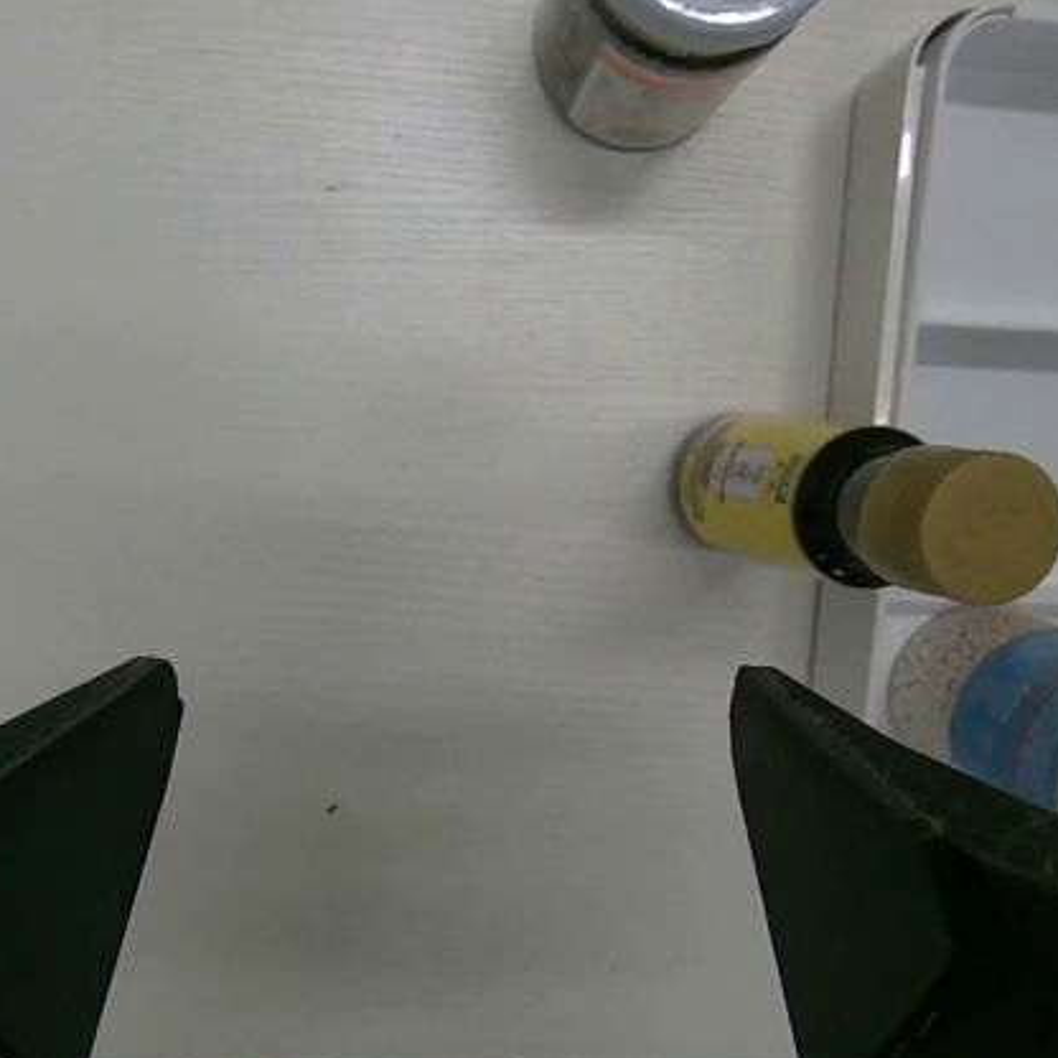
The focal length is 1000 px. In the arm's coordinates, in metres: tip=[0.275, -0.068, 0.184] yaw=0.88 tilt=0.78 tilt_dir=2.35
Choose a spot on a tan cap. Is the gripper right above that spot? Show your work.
Tan cap: pixel (967, 525)
Going straight down, the gripper lands at: (418, 566)
Offset right in the image ≈ 0.094 m
Offset up in the image ≈ 0.023 m
Image right, in the arm's axes = (cos(yaw), sin(yaw)) = (cos(0.88), sin(0.88)) = (0.637, 0.771)
Image up, in the arm's axes = (-sin(yaw), cos(yaw)) = (-0.771, 0.637)
Move = offset right × image right + offset up × image up = 0.094 × (0.637, 0.771) + 0.023 × (-0.771, 0.637) = (0.042, 0.087) m
Target = tip + move = (0.275, -0.068) + (0.042, 0.087) = (0.317, 0.019) m
Length of the move = √(0.042² + 0.087²) = 0.097 m
Lined up (within 0.02 m)? 0.097 ≥ 0.02, so no
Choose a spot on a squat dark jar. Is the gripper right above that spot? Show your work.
Squat dark jar: pixel (644, 44)
Going straight down, the gripper lands at: (418, 566)
Offset right in the image ≈ 0.051 m
Offset up in the image ≈ 0.132 m
Image right, in the arm's axes = (cos(yaw), sin(yaw)) = (cos(0.88), sin(0.88)) = (0.637, 0.771)
Image up, in the arm's axes = (-sin(yaw), cos(yaw)) = (-0.771, 0.637)
Move = offset right × image right + offset up × image up = 0.051 × (0.637, 0.771) + 0.132 × (-0.771, 0.637) = (-0.069, 0.123) m
Target = tip + move = (0.275, -0.068) + (-0.069, 0.123) = (0.206, 0.055) m
Length of the move = √((-0.069)² + 0.123²) = 0.141 m
Lined up (within 0.02 m)? 0.141 ≥ 0.02, so no
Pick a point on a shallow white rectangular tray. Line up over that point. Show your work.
Shallow white rectangular tray: pixel (873, 260)
Going straight down, the gripper lands at: (418, 566)
Offset right in the image ≈ 0.131 m
Offset up in the image ≈ 0.093 m
Image right, in the arm's axes = (cos(yaw), sin(yaw)) = (cos(0.88), sin(0.88)) = (0.637, 0.771)
Image up, in the arm's axes = (-sin(yaw), cos(yaw)) = (-0.771, 0.637)
Move = offset right × image right + offset up × image up = 0.131 × (0.637, 0.771) + 0.093 × (-0.771, 0.637) = (0.012, 0.160) m
Target = tip + move = (0.275, -0.068) + (0.012, 0.160) = (0.287, 0.092) m
Length of the move = √(0.012² + 0.160²) = 0.160 m
Lined up already (within 0.02 m)? 0.160 ≥ 0.02, so no
